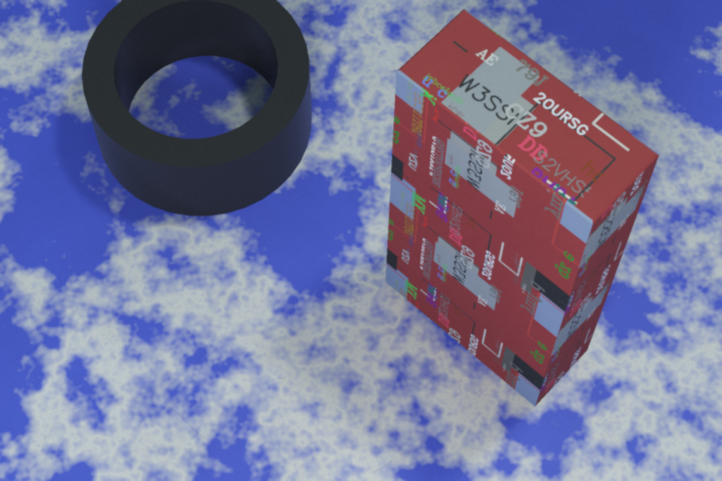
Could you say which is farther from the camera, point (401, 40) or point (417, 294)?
point (401, 40)

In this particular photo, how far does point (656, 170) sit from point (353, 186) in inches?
5.79

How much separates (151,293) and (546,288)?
20.8 centimetres

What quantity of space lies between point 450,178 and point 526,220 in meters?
0.038

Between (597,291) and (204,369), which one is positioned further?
(204,369)

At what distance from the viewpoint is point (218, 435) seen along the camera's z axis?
0.683 meters

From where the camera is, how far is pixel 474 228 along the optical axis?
1.971 feet

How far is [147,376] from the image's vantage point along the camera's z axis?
0.695 m

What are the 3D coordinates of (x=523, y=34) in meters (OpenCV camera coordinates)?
(0.083, -0.104, 0.778)

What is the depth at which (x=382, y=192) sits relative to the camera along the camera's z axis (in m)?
0.738

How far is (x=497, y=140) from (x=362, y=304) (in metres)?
0.189

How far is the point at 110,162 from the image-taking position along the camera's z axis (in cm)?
72.6

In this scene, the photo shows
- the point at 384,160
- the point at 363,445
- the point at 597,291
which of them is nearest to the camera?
the point at 597,291

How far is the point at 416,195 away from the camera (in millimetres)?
619

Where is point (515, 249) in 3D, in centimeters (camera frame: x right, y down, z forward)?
(5.9, 0.4, 58.7)

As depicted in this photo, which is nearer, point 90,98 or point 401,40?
point 90,98

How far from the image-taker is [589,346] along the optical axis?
70.3 centimetres

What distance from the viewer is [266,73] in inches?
29.83

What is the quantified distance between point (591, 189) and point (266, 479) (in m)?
0.223

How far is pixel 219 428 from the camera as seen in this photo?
0.684m

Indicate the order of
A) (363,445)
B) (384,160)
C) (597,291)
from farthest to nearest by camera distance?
(384,160) > (363,445) > (597,291)

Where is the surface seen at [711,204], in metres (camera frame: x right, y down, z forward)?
(0.168, -0.017, 0.736)

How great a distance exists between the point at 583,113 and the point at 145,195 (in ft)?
0.841
